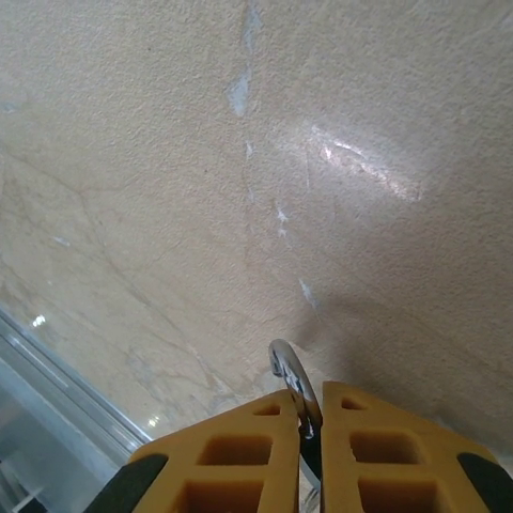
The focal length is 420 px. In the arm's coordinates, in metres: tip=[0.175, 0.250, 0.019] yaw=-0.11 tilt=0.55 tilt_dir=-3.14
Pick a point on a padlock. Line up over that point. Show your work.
Padlock: at (289, 369)
Spot straight below the gripper: (337, 387)
Gap right in the image ≈ -0.006 m
Gap up in the image ≈ 0.013 m
Image right, in the arm's axes = (cos(yaw), sin(yaw)) = (cos(-0.11), sin(-0.11)) = (0.994, -0.110)
Image up, in the arm's axes = (-sin(yaw), cos(yaw)) = (0.110, 0.994)
Move = gap right × image right + gap up × image up = -0.006 × (0.994, -0.110) + 0.013 × (0.110, 0.994) = (-0.005, 0.014) m
Goal = tip + move = (0.175, 0.250) + (-0.005, 0.014) = (0.170, 0.264) m
Distance to move = √((-0.005)² + 0.014²) = 0.015 m
Lined up before the move (within 0.02 m)? 0.015 < 0.02, so yes
